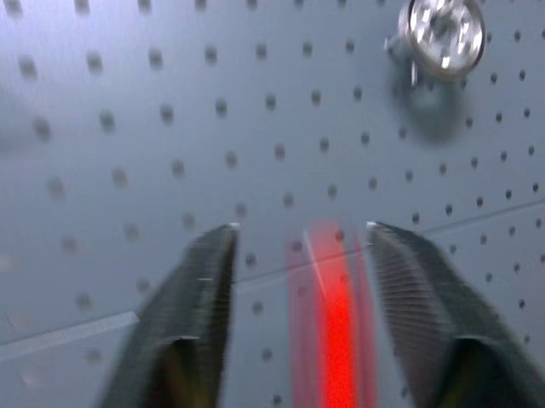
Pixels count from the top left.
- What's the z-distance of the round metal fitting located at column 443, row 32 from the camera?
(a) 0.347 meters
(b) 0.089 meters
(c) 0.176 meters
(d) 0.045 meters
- c
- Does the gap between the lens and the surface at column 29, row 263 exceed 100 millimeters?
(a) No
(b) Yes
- b
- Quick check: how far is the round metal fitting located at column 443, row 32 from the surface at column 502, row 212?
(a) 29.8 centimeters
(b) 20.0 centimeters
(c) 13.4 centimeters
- c
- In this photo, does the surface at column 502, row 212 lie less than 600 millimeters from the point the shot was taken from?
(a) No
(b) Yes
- b
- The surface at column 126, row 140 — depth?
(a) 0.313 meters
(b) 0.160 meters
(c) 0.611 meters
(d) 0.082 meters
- b
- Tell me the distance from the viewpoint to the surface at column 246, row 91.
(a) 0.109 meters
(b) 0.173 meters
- b
